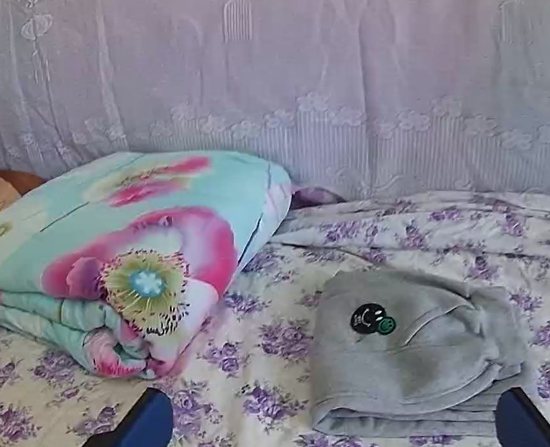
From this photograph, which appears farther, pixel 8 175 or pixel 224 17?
pixel 8 175

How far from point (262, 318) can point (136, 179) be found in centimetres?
30.6

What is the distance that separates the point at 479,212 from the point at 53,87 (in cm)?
82.0

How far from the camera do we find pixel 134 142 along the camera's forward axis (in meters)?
0.72

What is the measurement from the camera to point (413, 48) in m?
0.54

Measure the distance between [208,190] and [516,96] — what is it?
476 millimetres

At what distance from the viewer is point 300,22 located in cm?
56.7

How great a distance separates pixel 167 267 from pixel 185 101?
36.5cm

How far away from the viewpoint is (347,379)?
361mm

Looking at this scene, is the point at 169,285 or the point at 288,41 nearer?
the point at 169,285

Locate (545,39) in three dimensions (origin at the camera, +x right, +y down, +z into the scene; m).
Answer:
(0.388, -0.300, 0.448)

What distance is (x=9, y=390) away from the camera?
14.08 inches

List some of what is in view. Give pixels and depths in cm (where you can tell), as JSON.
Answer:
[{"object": "folded floral quilt", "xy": [125, 258], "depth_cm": 41.5}, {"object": "lace-covered headboard", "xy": [338, 40]}]

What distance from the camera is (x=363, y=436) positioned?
33.2 cm

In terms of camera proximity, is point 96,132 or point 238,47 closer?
point 238,47

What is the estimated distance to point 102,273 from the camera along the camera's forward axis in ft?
1.29

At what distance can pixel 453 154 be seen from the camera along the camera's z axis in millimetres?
573

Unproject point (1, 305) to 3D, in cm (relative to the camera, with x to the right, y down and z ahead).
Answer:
(-35.3, 8.6, 40.7)
